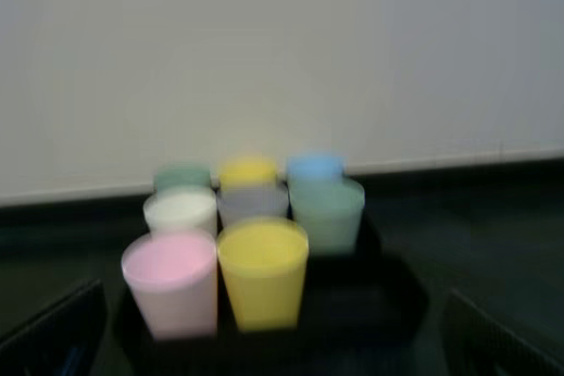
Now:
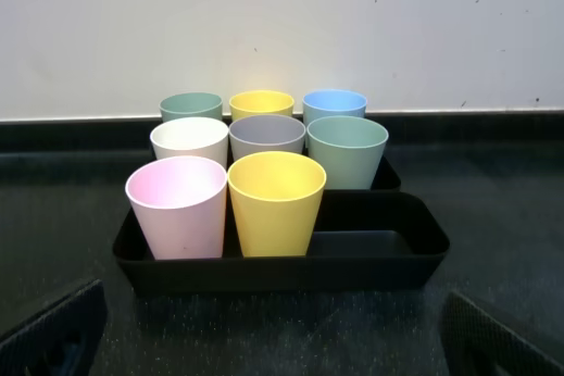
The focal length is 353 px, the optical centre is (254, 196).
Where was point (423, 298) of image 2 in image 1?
[412, 355]
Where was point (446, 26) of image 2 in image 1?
[408, 93]
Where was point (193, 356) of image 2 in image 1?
out of view
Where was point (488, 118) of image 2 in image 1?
[459, 170]
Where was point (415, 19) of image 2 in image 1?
[380, 88]
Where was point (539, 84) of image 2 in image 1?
[500, 136]
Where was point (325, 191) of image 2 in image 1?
[309, 260]
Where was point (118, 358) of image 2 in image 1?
out of view
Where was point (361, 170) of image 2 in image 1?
[343, 232]
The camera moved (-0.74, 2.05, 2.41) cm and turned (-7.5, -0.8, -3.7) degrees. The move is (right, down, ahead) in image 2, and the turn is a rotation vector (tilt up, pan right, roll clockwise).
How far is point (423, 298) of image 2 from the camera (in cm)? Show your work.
Same point in image 1: (412, 355)
Lens distortion: small
Corrected for the turn = (412, 355) rotated by (7.5, 0.8, 3.7) degrees = (401, 312)
Disparity in x = 401 − 423 = -22 px
Pixels from centre = 401 − 254 = 147 px
Depth = (focal length × move right − pixels from centre × move ahead) ÷ disparity = (353 × (-0.74) − 147 × 2.41) ÷ (-22) = (-261.22 − 354.27) ÷ (-22) = -615.49 ÷ (-22) = 28.0 cm
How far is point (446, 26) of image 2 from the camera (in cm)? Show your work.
Same point in image 1: (408, 93)
Lens distortion: small
Corrected for the turn = (408, 93) rotated by (7.5, 0.8, 3.7) degrees = (430, 51)
Disparity in y = 51 − 26 = 25 px
Pixels from centre = 51 − 196 = -145 px
Depth = (focal length × move down − pixels from centre × move ahead) ÷ disparity = (353 × 2.05 − (-145) × 2.41) ÷ 25 = (723.65 − (-349.45)) ÷ 25 = 1073.1 ÷ 25 = 42.9 cm
